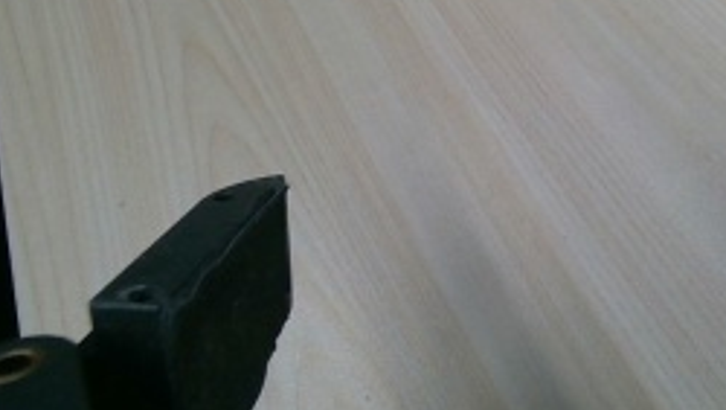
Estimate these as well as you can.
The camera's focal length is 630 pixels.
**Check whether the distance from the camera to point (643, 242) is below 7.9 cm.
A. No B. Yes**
A.

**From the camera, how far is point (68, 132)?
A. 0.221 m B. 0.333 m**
A.

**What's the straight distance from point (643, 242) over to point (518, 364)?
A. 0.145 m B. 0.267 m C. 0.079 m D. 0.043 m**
D.

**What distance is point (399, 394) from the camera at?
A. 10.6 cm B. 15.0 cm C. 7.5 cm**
B.

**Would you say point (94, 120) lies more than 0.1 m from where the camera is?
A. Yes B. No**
A.

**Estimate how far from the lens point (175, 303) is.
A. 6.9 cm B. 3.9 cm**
A.

